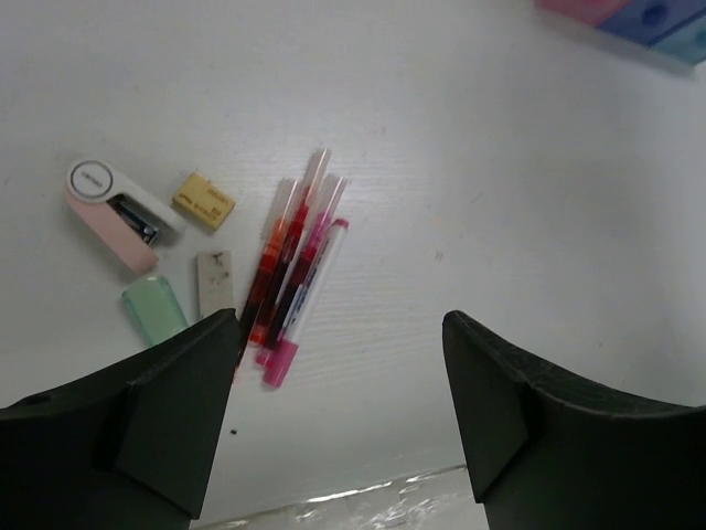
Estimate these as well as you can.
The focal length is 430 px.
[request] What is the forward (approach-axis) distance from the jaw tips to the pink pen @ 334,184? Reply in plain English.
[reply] Looking down the gripper's axis, the fingertips are behind the pink pen @ 334,184 by 16.2 cm.
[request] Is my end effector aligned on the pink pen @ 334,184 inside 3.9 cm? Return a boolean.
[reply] false
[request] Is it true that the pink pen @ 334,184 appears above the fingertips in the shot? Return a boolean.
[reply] True.
